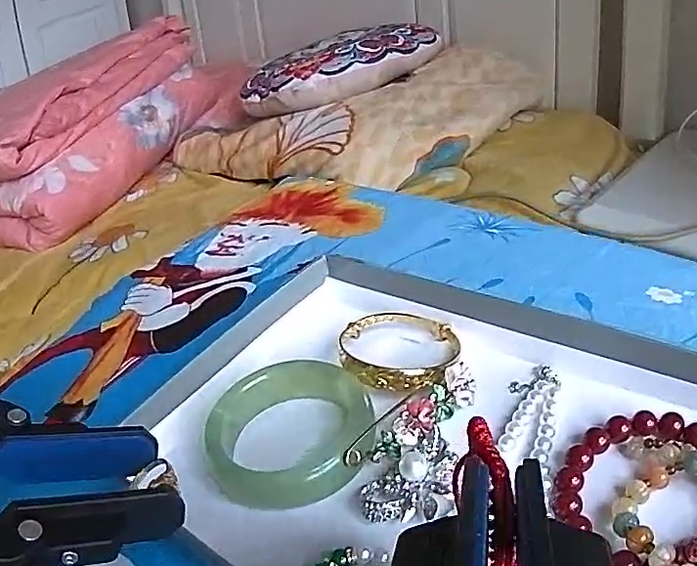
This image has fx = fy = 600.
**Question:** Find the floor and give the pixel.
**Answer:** The camera can't see the floor from here.

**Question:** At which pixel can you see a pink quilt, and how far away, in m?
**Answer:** (54, 147), 0.979 m

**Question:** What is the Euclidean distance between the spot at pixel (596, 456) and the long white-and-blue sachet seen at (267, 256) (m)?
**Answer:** This photo doesn't show any long white-and-blue sachet.

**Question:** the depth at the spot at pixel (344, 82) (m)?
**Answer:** 0.949 m from the camera.

